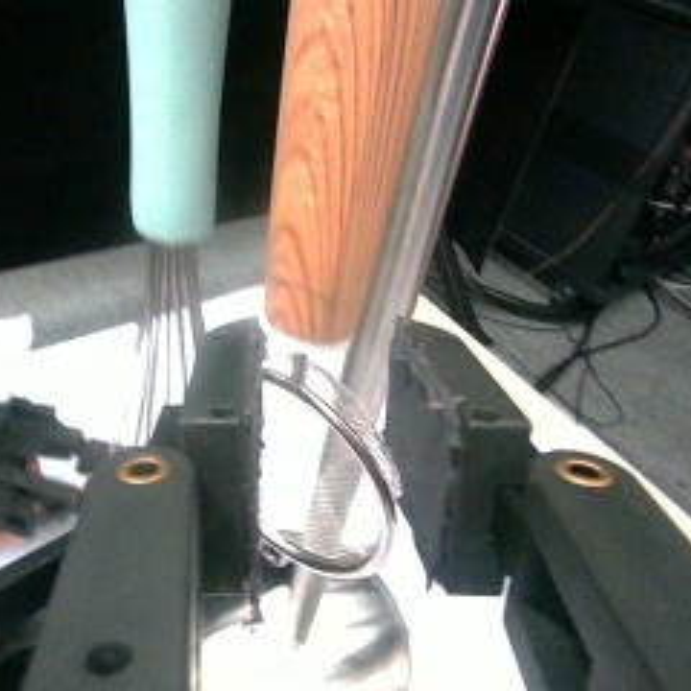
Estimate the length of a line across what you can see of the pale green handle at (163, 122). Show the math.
Physical size ≈ 2.1 cm
Opposite edges: (131, 122), (217, 122)
Size in the image = 217 - 131 = 86 px
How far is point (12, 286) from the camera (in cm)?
138.2
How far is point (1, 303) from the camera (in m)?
1.336
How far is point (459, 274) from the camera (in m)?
1.481
